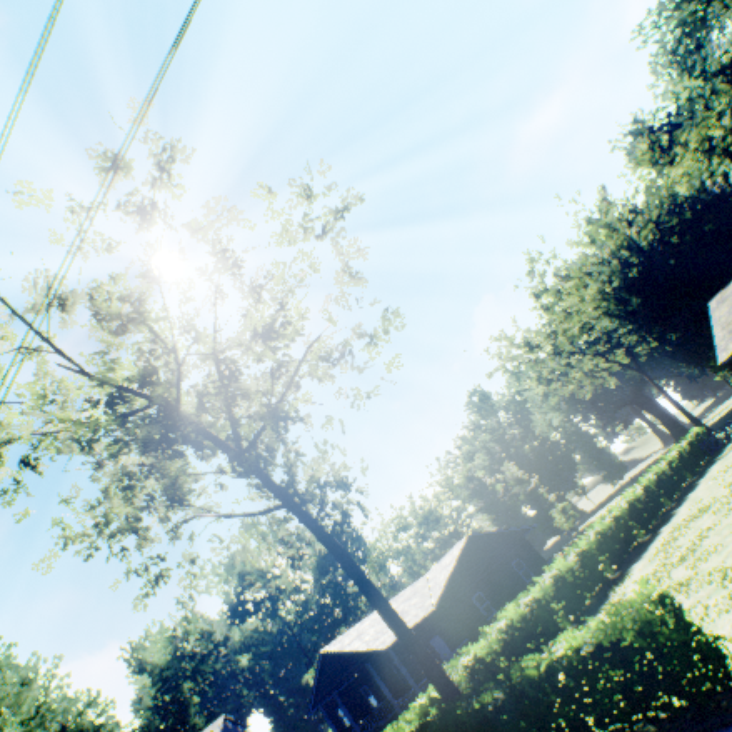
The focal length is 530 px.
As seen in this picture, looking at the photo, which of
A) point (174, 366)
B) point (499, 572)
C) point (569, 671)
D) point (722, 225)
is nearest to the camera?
point (569, 671)

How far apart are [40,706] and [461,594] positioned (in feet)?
79.7

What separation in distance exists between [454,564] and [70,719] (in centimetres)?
6379

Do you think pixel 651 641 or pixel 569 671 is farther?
pixel 569 671

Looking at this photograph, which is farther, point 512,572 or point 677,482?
point 677,482

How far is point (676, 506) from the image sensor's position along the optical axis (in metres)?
33.4

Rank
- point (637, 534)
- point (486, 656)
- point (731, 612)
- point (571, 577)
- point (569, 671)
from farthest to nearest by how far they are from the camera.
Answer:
point (637, 534), point (571, 577), point (486, 656), point (731, 612), point (569, 671)

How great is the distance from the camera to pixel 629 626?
9.62m

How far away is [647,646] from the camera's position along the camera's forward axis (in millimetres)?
9628

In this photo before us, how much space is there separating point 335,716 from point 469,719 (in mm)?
34854

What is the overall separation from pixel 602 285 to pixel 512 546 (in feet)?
69.3

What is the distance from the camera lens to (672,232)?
41.8 meters

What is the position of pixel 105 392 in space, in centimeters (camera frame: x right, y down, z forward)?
(-1024, 113, 2071)

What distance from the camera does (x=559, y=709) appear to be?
10.8 m

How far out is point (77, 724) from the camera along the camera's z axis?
205ft

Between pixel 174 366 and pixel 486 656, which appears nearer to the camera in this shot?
pixel 174 366

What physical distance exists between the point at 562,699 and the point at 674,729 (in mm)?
2048

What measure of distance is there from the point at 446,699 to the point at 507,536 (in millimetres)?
21357

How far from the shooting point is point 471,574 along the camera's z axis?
110 ft

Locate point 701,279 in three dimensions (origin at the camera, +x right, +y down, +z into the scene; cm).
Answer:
(2596, -651, 4261)

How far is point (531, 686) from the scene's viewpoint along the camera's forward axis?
11.1 meters

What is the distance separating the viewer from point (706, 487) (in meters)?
31.3

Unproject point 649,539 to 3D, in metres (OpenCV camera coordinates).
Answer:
(15.88, 9.86, 29.67)
